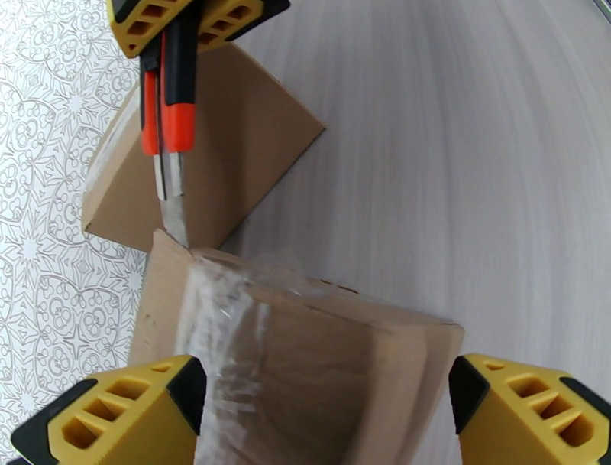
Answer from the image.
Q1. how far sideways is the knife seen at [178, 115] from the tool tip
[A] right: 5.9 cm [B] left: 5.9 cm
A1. B

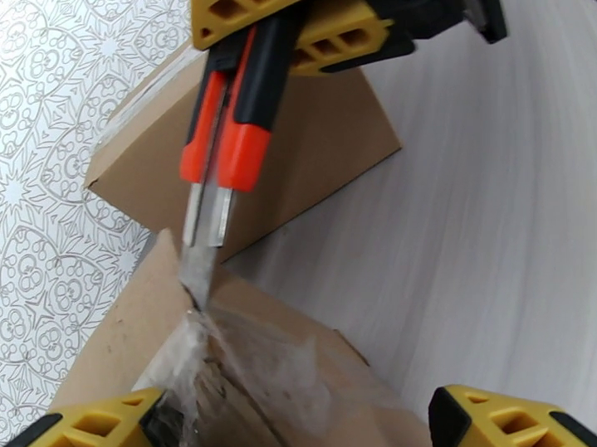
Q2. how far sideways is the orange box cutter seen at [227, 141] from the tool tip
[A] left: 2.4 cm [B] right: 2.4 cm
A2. A

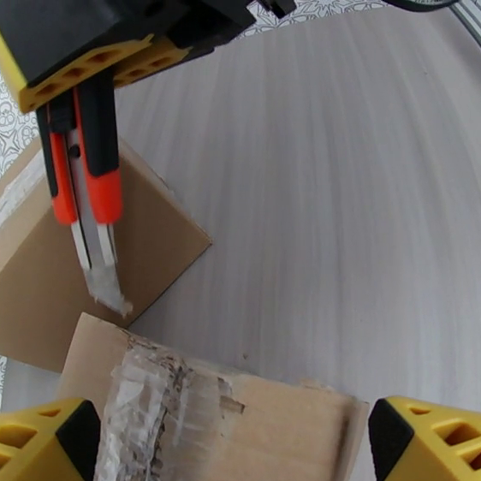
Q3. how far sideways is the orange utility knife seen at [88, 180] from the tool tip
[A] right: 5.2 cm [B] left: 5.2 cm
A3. B

